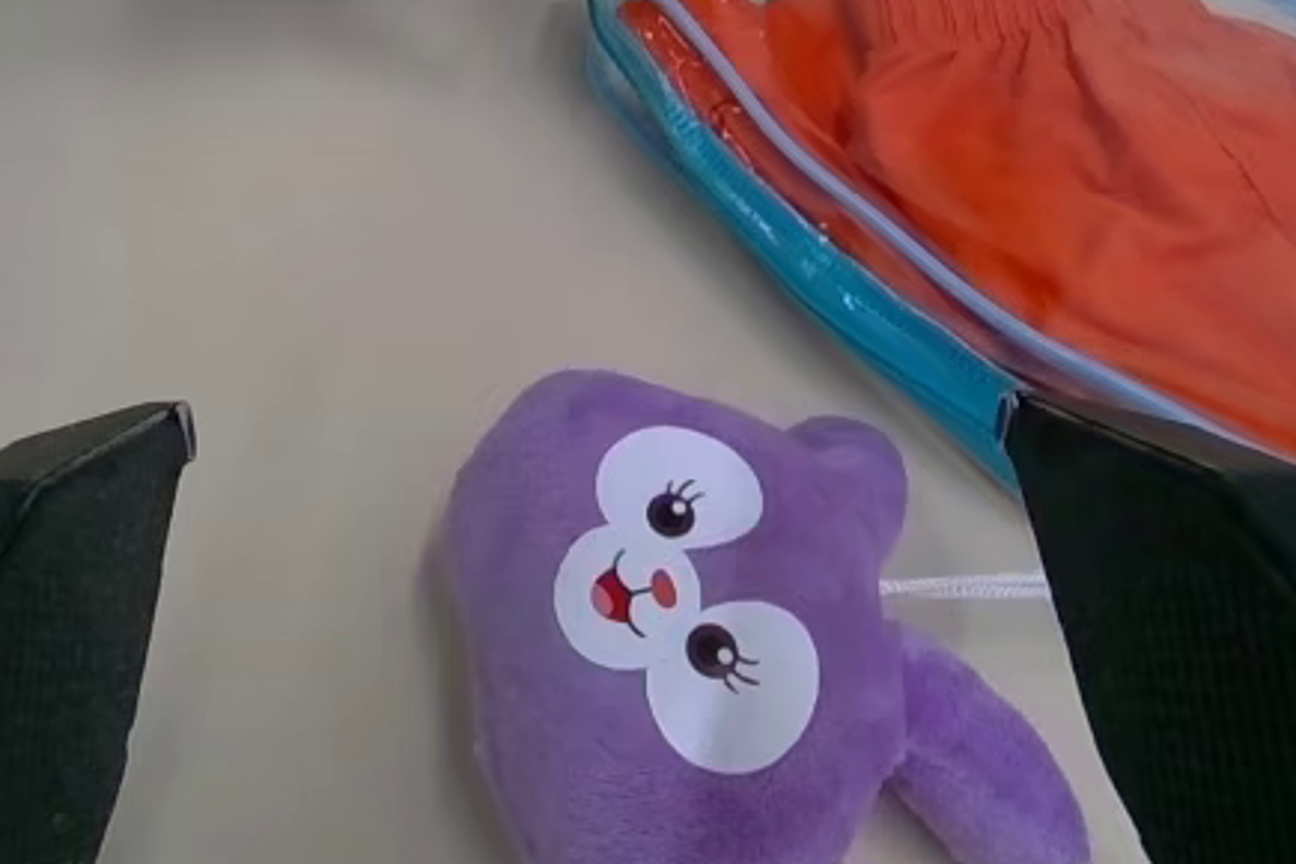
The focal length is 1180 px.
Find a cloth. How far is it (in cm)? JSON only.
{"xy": [1181, 189], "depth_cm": 27.4}
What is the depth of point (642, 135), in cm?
32.2
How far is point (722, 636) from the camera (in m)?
0.173
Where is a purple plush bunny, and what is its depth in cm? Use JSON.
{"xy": [704, 701], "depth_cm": 16.7}
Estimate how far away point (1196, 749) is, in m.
0.073
